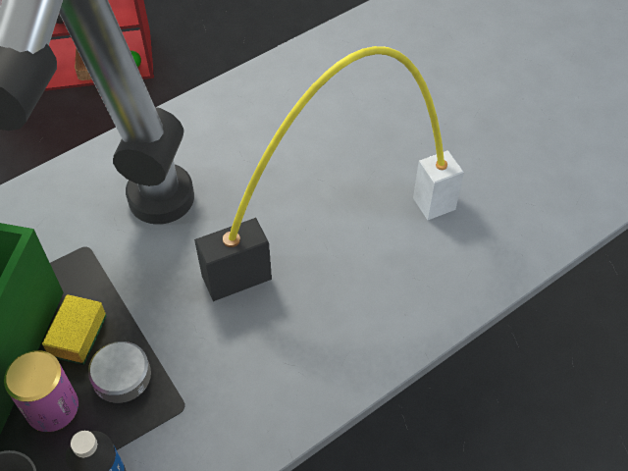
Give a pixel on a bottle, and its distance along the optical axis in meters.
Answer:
(92, 452), 1.040 meters

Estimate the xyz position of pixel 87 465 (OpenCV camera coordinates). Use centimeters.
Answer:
(-28.2, 28.7, 104.6)

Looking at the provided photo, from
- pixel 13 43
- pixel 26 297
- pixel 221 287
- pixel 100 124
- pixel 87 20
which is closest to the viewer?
pixel 13 43

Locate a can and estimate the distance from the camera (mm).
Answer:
(120, 372), 1192 mm

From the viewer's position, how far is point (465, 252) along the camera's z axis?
4.446ft

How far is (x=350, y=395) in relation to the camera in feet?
3.97

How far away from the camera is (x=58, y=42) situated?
2.70 meters

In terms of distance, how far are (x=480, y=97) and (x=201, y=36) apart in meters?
1.41

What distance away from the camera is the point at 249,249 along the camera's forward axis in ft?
4.05

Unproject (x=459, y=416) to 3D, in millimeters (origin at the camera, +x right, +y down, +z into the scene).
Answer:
(342, 424, 1968)

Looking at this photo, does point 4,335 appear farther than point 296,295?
No

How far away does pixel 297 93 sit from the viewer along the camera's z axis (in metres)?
1.56

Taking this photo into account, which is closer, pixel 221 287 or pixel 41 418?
pixel 41 418

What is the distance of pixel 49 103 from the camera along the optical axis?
100.64 inches

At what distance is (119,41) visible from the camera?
1134 mm

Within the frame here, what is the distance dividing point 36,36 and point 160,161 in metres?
0.32

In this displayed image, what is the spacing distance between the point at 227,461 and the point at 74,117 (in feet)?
5.37

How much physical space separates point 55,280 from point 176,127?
297 millimetres

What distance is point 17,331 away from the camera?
117.3 cm
